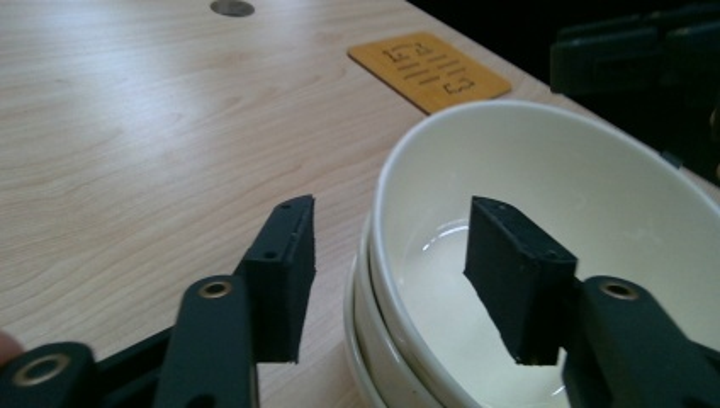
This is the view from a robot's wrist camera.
Prompt: Which of these is closer to the viewer: the point at (175, 53) or the point at (107, 99)? Reply in plain English.
Response: The point at (107, 99) is nearer the lens.

Prompt: does the point at (199, 228) sit further than 100 mm away from the lens
(Y/N)
Response: Y

Prompt: How do the point at (131, 16) and the point at (51, 283) compare, which is closer to the camera? Reply in plain English.
Response: The point at (51, 283) is nearer.

Prompt: The point at (568, 284) or the point at (85, 255), farther from camera? Reply in plain English.
Response: The point at (85, 255).

